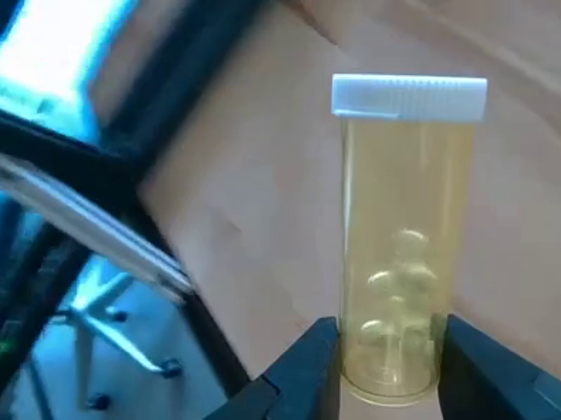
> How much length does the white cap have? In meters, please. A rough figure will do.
0.03 metres.
